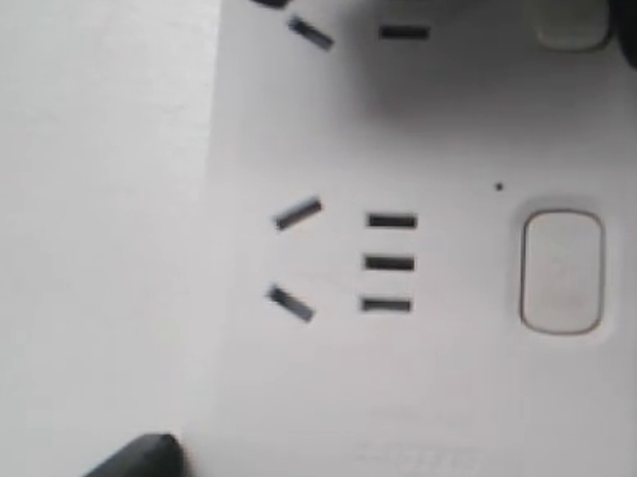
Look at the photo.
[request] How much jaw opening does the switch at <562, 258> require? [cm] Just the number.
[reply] 1.1
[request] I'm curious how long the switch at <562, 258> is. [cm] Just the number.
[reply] 1.8
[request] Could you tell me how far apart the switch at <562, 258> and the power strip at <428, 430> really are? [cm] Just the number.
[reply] 3.1
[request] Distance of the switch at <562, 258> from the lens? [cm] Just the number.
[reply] 11.3
